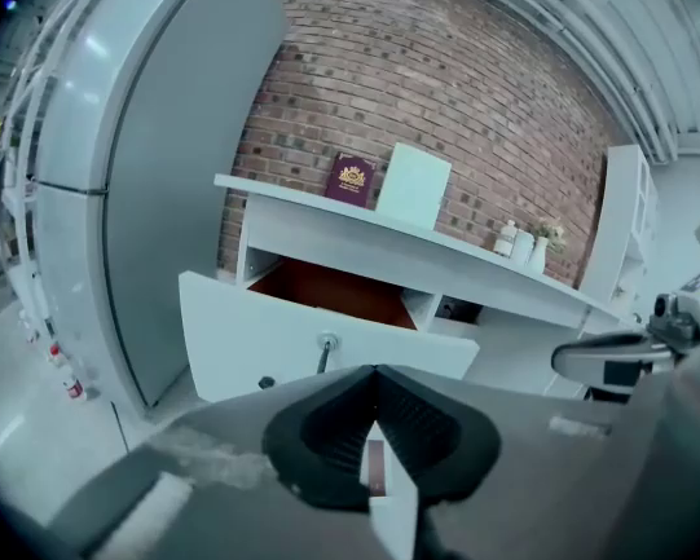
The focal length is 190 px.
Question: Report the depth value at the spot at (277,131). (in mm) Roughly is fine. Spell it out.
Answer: six hundred forty-two millimetres

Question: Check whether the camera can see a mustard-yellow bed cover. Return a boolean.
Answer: false

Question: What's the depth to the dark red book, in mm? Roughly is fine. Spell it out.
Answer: six hundred sixty-seven millimetres

